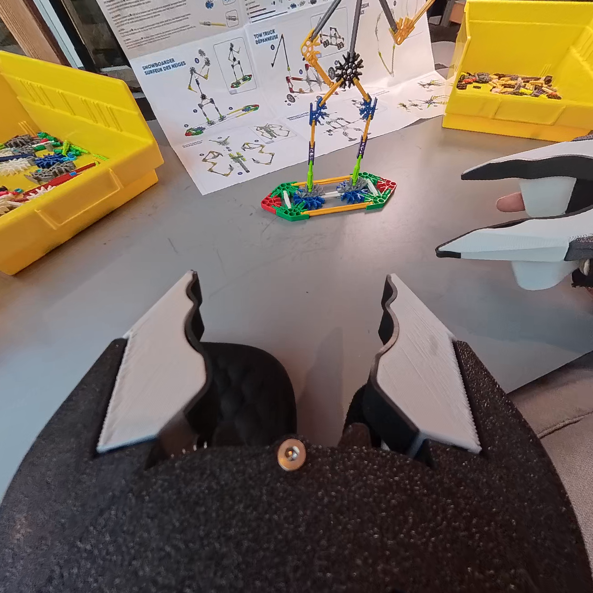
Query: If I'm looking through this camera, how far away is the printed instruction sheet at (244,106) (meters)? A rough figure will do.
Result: 0.43 meters
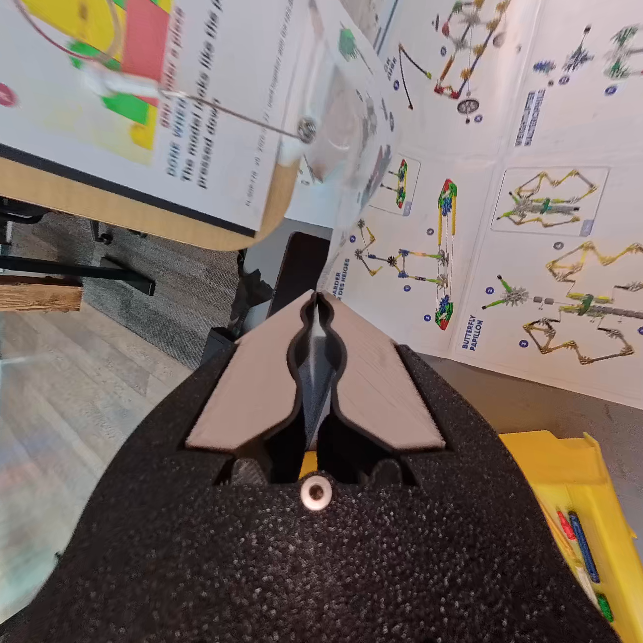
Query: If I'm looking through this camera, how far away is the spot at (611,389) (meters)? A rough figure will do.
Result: 0.22 meters
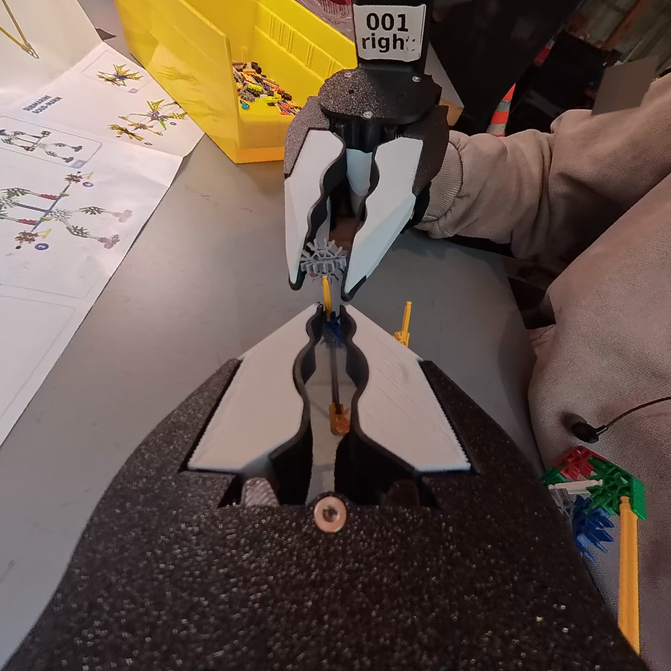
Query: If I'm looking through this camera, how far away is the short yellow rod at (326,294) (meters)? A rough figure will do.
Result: 0.14 meters
